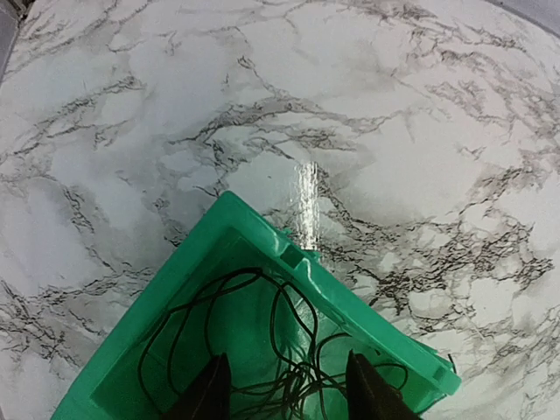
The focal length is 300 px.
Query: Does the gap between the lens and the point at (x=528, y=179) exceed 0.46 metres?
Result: no
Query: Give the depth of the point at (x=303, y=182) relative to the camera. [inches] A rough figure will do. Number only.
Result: 8
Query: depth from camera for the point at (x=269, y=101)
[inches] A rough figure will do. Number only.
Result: 8
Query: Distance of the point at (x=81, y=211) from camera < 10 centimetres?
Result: no
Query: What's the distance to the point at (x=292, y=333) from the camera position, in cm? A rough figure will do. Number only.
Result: 18
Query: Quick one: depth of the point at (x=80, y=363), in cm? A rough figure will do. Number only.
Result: 16
